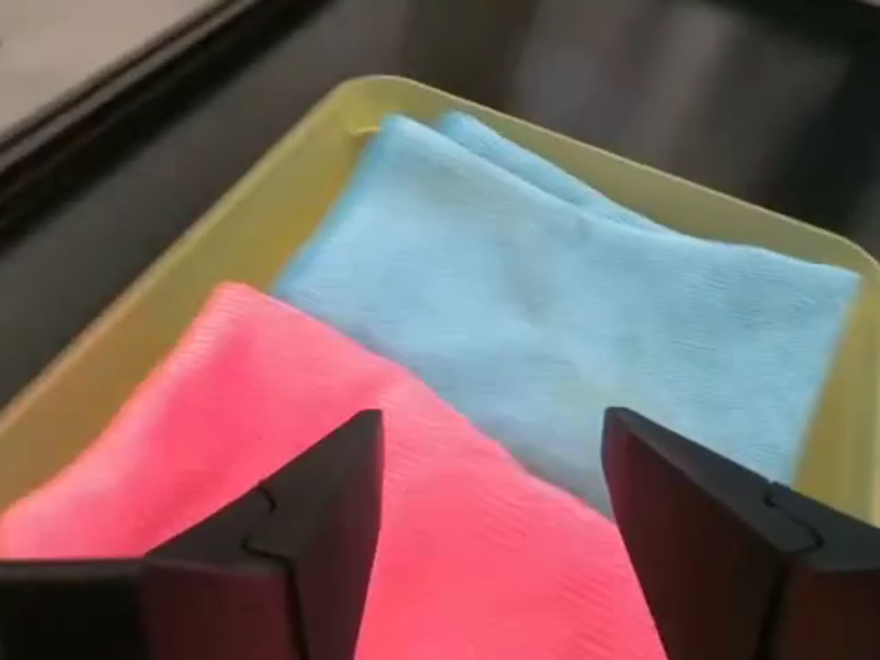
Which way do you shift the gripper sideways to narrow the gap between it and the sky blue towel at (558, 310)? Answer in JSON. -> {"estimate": "right"}
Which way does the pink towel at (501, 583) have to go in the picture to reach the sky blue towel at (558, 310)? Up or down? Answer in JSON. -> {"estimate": "up"}
